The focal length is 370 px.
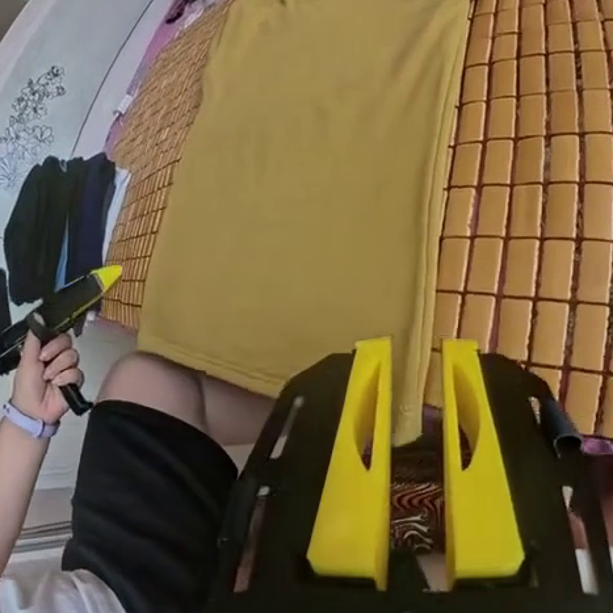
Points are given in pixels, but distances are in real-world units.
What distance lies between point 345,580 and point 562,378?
0.645ft

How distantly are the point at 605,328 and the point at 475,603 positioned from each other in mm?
201

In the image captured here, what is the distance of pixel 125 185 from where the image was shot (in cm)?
84.9

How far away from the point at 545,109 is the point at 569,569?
0.949 ft

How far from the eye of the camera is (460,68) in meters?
0.265

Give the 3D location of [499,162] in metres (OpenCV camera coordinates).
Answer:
(0.133, -0.109, 0.233)

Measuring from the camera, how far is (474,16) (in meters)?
0.272

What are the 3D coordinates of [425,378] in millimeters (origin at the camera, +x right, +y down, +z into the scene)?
(80, 49, 237)

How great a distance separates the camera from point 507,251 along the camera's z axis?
0.724ft

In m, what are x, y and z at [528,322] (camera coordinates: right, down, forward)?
(0.137, 0.008, 0.202)

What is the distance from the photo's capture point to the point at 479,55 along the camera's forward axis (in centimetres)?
25.8

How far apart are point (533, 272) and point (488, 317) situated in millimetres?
42

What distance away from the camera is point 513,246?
216 mm

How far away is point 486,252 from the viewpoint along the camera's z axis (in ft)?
0.753

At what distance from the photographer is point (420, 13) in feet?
0.943

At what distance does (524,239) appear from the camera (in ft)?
0.696
